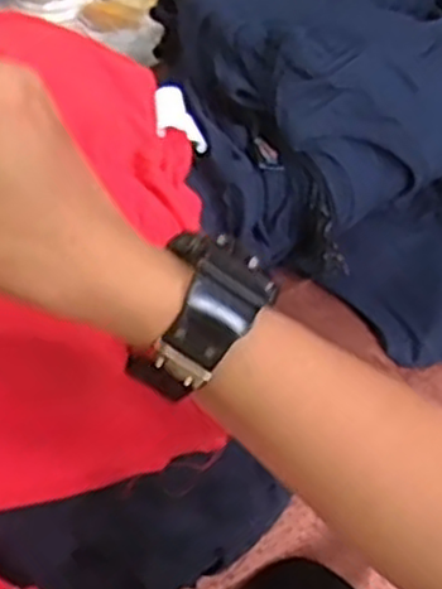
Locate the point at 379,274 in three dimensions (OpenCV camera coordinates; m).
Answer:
(0.132, -0.017, 0.709)

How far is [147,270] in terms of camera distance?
0.320 metres

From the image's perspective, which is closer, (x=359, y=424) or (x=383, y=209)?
(x=359, y=424)

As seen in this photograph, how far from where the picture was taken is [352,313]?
2.334 feet

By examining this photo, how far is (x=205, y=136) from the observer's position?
614mm

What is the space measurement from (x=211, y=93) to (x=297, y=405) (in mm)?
397

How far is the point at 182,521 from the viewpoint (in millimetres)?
483

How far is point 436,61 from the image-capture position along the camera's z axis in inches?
26.93

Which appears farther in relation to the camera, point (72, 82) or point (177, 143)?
point (177, 143)

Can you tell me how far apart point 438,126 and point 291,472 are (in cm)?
42.6

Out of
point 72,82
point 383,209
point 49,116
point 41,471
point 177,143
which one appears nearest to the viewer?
point 49,116

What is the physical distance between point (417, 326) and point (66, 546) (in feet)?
1.180

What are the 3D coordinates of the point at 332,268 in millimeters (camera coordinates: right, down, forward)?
(88, -21, 674)

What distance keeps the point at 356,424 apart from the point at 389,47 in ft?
1.423

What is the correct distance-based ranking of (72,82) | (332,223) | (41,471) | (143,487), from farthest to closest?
(332,223) > (72,82) > (143,487) > (41,471)

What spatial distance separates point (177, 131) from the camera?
587mm

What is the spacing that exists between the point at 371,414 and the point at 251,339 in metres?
0.056

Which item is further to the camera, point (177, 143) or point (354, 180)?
point (354, 180)

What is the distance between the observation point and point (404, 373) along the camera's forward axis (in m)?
0.696

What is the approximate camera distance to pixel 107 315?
1.024 feet

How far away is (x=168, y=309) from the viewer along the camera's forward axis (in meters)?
0.317

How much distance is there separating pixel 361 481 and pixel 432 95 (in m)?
0.430

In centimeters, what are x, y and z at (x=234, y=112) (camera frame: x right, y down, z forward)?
(1.1, -14.2, 66.5)
